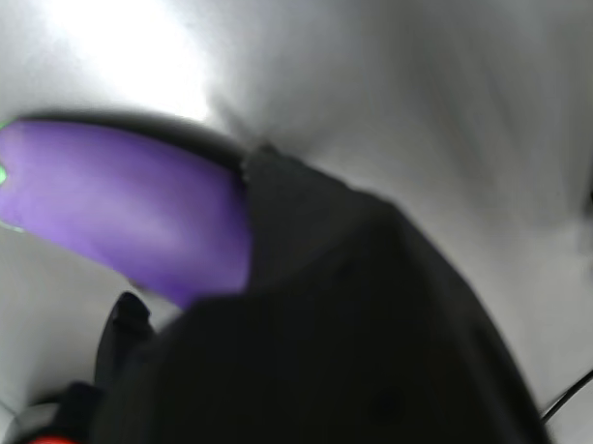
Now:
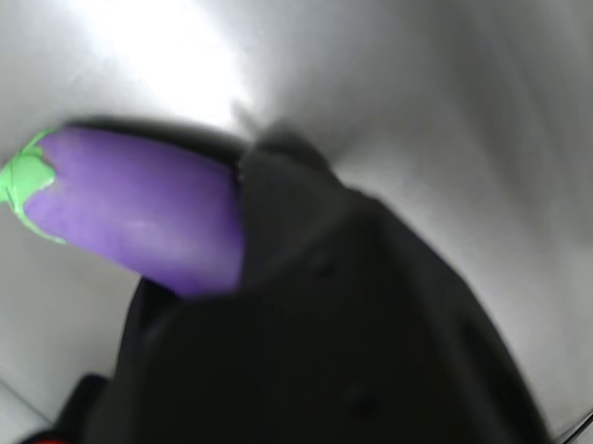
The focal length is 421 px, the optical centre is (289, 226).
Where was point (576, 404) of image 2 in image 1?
[541, 390]
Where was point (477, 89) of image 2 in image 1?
[425, 52]
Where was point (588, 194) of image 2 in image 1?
[545, 165]
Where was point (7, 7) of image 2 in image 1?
out of view
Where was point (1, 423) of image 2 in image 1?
out of view
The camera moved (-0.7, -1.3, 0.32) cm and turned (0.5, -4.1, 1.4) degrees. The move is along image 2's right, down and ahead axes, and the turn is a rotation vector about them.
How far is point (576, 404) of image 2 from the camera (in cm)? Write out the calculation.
Match in image 1: (541, 390)
Lens distortion: too large to triangulate
Depth by eye ~ 19.2 cm
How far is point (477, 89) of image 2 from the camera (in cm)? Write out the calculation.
Match in image 1: (425, 52)
Lens distortion: too large to triangulate
Depth by eye ~ 10.8 cm
